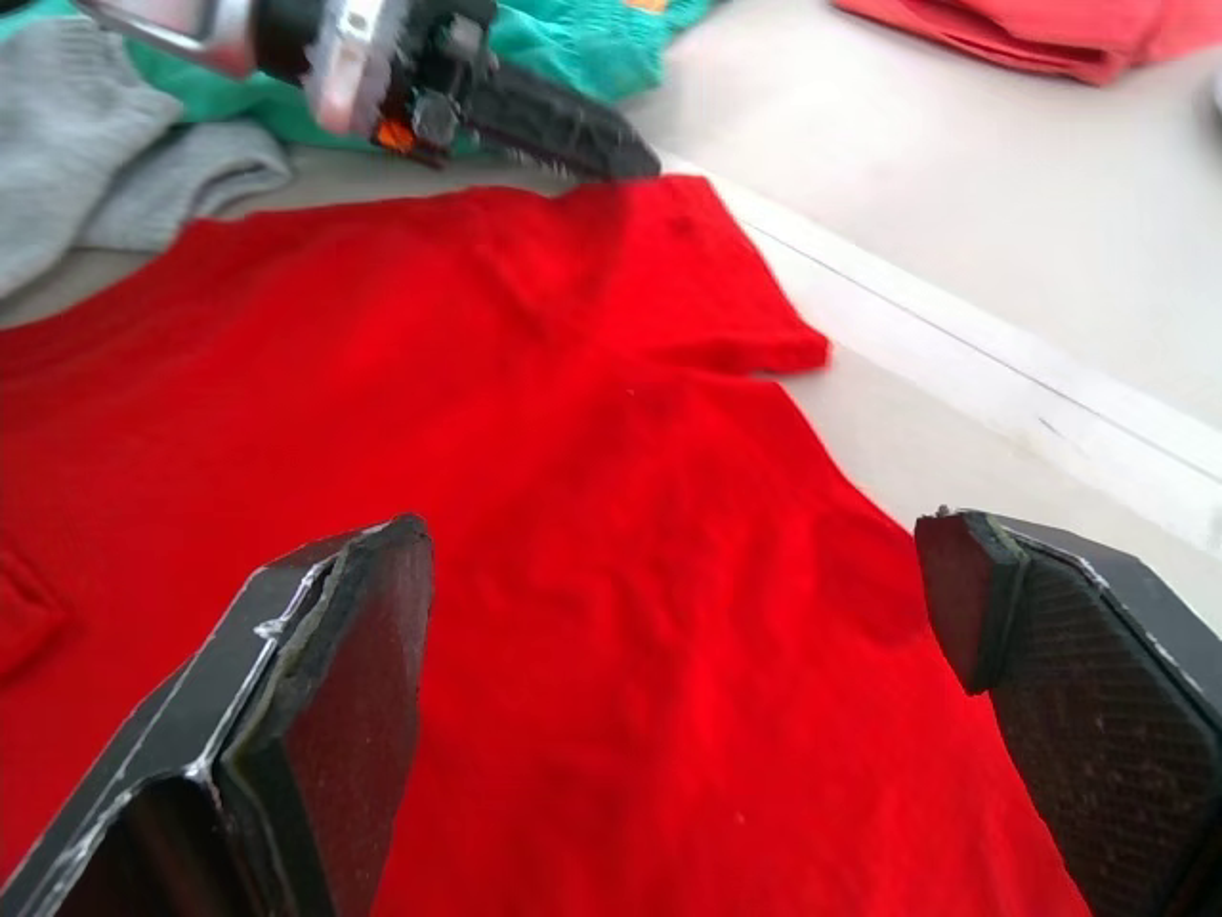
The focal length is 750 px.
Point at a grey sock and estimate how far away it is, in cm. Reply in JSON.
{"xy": [205, 167], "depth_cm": 28.1}
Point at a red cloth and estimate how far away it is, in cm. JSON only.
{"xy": [694, 707], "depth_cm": 16.3}
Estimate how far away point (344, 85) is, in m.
0.24
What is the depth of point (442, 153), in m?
0.28
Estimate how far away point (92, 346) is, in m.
0.24
